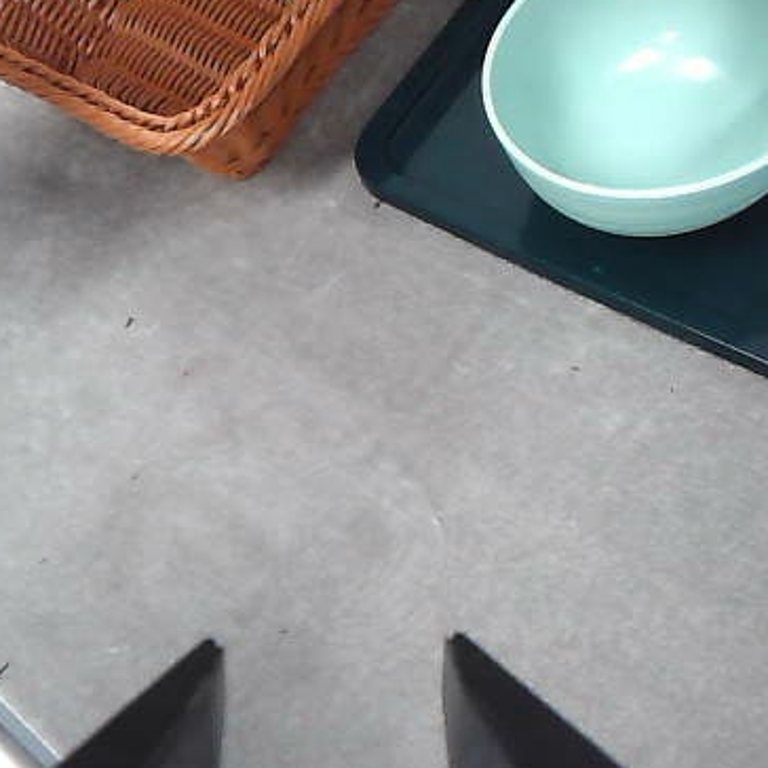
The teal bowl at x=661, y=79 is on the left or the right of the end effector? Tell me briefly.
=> Right, judging by the image.
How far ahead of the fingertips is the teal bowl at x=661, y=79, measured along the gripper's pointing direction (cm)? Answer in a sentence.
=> It's 30.4 centimetres.
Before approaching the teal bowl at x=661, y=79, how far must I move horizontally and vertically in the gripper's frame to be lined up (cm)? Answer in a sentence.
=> You'd move 13.2 centimetres right and 6.9 centimetres up.
